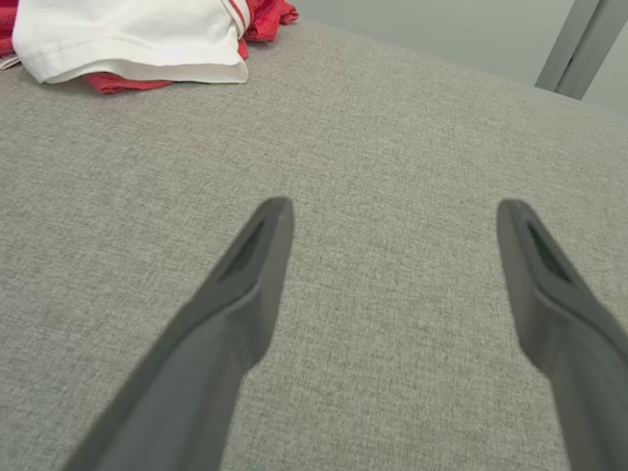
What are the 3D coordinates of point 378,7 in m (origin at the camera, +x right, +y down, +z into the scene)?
(0.089, -0.316, 0.670)

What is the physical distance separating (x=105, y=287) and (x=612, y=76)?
0.727m

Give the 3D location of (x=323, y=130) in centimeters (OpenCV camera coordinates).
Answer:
(0.6, -6.0, 28.7)

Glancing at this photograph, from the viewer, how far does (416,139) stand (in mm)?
298

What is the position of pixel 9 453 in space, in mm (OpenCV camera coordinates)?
(-88, 63, 162)

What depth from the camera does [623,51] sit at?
24.98 inches

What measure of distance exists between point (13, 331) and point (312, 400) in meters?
0.104

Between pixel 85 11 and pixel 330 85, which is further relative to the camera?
pixel 330 85

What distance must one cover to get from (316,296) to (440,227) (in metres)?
0.076

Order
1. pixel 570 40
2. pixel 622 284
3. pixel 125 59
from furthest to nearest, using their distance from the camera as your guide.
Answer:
pixel 570 40
pixel 125 59
pixel 622 284

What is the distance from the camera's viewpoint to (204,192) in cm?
24.0

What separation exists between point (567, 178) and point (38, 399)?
0.930 feet

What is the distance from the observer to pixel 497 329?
20.9 cm

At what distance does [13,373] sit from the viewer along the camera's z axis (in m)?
0.176

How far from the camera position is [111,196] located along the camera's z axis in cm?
23.1

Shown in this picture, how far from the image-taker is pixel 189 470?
0.215 ft

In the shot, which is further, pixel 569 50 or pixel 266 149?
pixel 569 50

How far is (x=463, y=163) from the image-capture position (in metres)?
0.286

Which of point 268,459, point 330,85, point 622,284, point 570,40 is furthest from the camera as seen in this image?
point 570,40

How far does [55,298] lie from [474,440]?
0.157m

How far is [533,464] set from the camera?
175mm

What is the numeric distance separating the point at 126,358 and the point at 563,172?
26.0cm

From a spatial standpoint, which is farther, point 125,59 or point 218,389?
point 125,59
